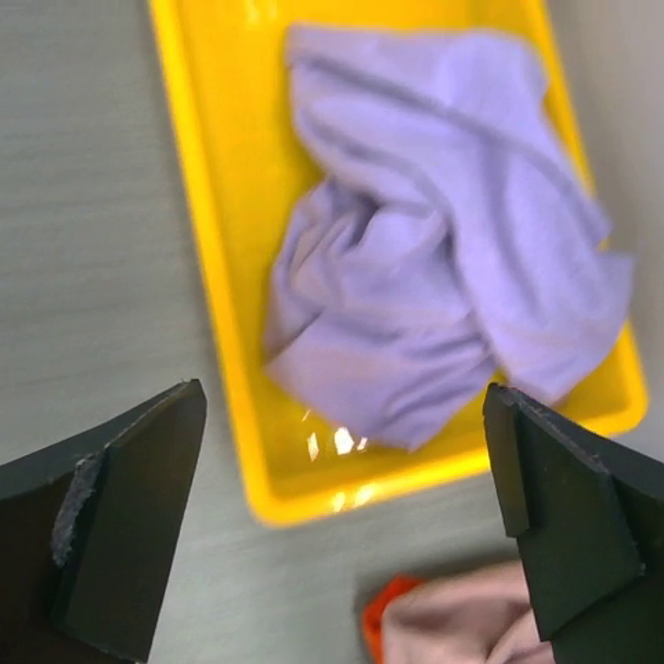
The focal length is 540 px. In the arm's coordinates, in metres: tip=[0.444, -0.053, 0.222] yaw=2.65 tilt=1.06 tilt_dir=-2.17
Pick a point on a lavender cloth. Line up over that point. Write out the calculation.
Lavender cloth: pixel (440, 263)
Where the gripper would land: (293, 413)
Gap right in the picture ~ 0.079 m
Gap up in the picture ~ 0.087 m
Picture right, in the arm's axes = (cos(yaw), sin(yaw)) = (cos(2.65), sin(2.65)) = (-0.882, 0.472)
Picture up, in the arm's axes = (-sin(yaw), cos(yaw)) = (-0.472, -0.882)
Move = gap right * picture right + gap up * picture up = 0.079 * (-0.882, 0.472) + 0.087 * (-0.472, -0.882) = (-0.111, -0.039) m
New position = tip + move = (0.444, -0.053) + (-0.111, -0.039) = (0.333, -0.092) m
Distance to move = sqrt((-0.111)**2 + (-0.039)**2) = 0.118 m
Lined up already (within 0.02 m)? 0.118 >= 0.02, so no
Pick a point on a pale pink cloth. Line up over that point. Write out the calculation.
Pale pink cloth: pixel (471, 619)
Where the gripper would land: (293, 413)
Gap right in the picture ~ 0.105 m
Gap up in the picture ~ -0.121 m
Picture right, in the arm's axes = (cos(yaw), sin(yaw)) = (cos(2.65), sin(2.65)) = (-0.882, 0.472)
Picture up, in the arm's axes = (-sin(yaw), cos(yaw)) = (-0.472, -0.882)
Move = gap right * picture right + gap up * picture up = 0.105 * (-0.882, 0.472) + (-0.121) * (-0.472, -0.882) = (-0.035, 0.156) m
New position = tip + move = (0.444, -0.053) + (-0.035, 0.156) = (0.409, 0.103) m
Distance to move = sqrt((-0.035)**2 + 0.156**2) = 0.160 m
Lined up already (within 0.02 m)? 0.160 >= 0.02, so no
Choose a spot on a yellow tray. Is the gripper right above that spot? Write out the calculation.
Yellow tray: pixel (246, 166)
Where the gripper would land: (293, 413)
Gap right in the picture ~ -0.036 m
Gap up in the picture ~ 0.165 m
Picture right, in the arm's axes = (cos(yaw), sin(yaw)) = (cos(2.65), sin(2.65)) = (-0.882, 0.472)
Picture up, in the arm's axes = (-sin(yaw), cos(yaw)) = (-0.472, -0.882)
Move = gap right * picture right + gap up * picture up = -0.036 * (-0.882, 0.472) + 0.165 * (-0.472, -0.882) = (-0.046, -0.163) m
New position = tip + move = (0.444, -0.053) + (-0.046, -0.163) = (0.398, -0.216) m
Distance to move = sqrt((-0.046)**2 + (-0.163)**2) = 0.169 m
Lined up (within 0.02 m)? 0.169 >= 0.02, so no
